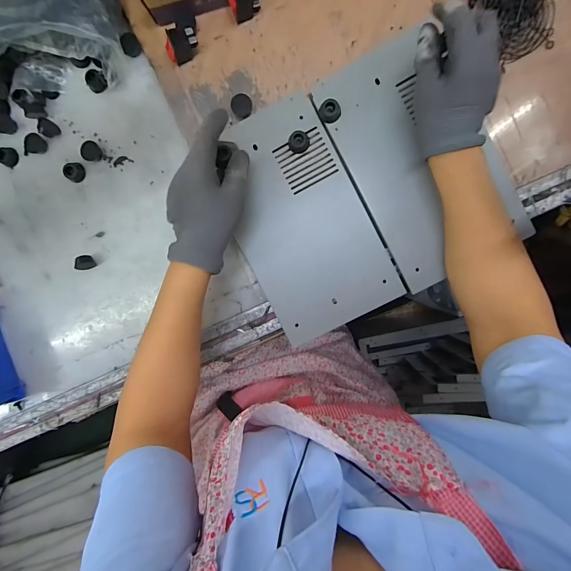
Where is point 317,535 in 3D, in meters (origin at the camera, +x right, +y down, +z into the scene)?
(0.017, 0.134, 0.172)

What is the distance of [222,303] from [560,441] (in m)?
0.344

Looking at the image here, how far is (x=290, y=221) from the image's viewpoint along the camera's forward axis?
388 mm

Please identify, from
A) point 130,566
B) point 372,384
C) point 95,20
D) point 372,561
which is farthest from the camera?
point 372,384

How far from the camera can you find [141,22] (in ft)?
1.291

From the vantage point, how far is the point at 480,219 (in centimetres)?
31.9

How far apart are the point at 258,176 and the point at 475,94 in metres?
0.226

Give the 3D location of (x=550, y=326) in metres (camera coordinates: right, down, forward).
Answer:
(0.264, 0.040, 0.319)

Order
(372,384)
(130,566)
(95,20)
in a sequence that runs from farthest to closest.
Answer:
(372,384)
(95,20)
(130,566)

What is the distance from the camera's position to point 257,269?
0.393 meters

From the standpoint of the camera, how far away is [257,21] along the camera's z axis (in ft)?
1.260

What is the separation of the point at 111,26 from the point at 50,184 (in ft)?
0.672

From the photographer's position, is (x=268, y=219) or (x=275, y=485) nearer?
(x=275, y=485)

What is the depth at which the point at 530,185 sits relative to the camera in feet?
1.246

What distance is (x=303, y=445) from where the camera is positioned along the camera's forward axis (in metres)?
0.256

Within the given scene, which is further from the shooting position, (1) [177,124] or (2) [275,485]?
(1) [177,124]

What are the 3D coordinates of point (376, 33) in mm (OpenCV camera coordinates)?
(107, -297, 377)

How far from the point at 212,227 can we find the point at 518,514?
311 mm

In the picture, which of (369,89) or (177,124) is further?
(177,124)

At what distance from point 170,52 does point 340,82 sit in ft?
0.671

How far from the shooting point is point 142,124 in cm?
40.5

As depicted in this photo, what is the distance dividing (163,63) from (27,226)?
0.282 m

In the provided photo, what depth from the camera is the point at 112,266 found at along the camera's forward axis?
43.2cm
